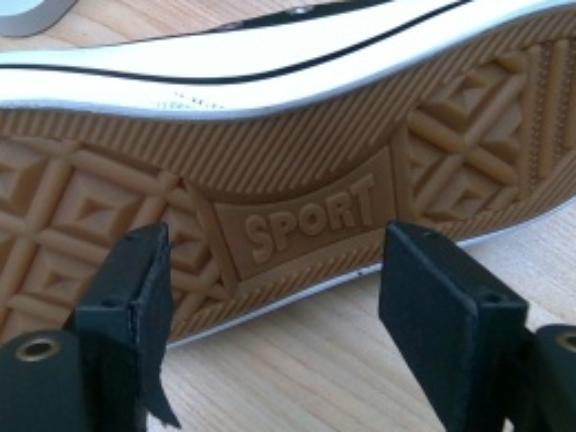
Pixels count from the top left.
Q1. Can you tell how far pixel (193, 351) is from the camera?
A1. 160 millimeters.

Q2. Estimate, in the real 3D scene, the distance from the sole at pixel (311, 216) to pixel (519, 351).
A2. 66 millimeters.

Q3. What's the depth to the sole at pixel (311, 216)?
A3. 131 millimeters.

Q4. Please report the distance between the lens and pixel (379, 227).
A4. 140 millimeters.

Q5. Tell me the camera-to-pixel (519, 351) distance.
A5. 76 millimeters.

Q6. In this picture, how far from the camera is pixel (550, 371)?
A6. 66 millimeters.

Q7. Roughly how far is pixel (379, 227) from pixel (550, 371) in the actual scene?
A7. 76 millimeters.

